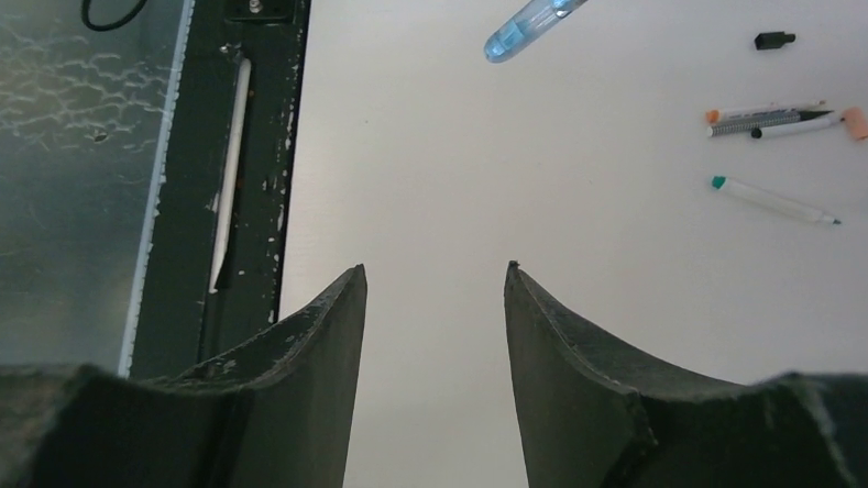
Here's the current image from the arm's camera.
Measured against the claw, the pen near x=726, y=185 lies right.
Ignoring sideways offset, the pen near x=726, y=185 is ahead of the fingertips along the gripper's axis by 21.2 cm.
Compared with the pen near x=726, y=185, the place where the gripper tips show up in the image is lower.
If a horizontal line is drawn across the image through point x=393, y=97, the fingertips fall below it.
